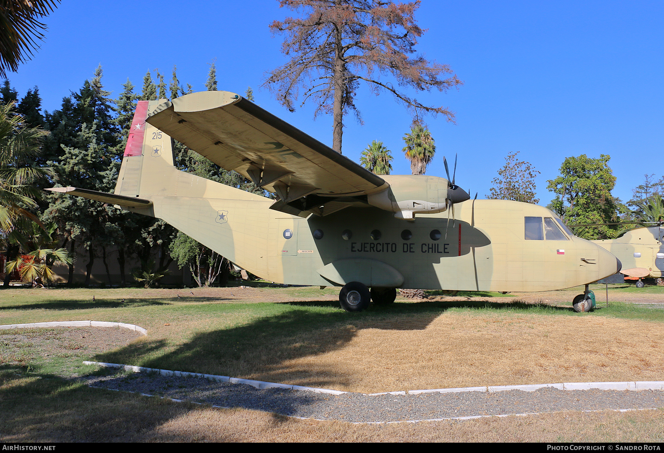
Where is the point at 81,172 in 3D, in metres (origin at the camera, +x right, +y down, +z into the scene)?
(-14.94, -3.20, 24.66)

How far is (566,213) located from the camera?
37.5 m

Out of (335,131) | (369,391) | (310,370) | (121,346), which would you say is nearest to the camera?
(369,391)

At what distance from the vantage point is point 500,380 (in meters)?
5.85

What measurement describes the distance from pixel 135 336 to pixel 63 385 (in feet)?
10.6

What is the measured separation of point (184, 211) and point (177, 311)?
328 cm

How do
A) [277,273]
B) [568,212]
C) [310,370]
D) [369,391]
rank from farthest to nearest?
[568,212] → [277,273] → [310,370] → [369,391]

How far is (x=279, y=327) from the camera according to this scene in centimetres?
948

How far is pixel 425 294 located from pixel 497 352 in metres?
12.6

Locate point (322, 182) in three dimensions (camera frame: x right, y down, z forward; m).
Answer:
(-0.21, -1.04, 9.80)

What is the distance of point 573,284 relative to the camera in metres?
11.5

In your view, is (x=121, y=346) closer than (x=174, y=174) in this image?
Yes

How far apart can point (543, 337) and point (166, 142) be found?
1275 cm

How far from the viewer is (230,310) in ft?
40.5

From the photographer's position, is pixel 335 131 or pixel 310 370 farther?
pixel 335 131

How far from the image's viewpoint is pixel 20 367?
6.36m

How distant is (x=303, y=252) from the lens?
12.8m

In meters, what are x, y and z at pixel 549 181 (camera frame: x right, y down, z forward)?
(20.17, -4.18, 38.25)

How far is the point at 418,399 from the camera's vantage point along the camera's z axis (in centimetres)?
518

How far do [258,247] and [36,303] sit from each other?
8.89 meters

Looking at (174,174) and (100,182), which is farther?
(100,182)

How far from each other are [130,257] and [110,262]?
1.84m

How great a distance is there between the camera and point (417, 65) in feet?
54.6
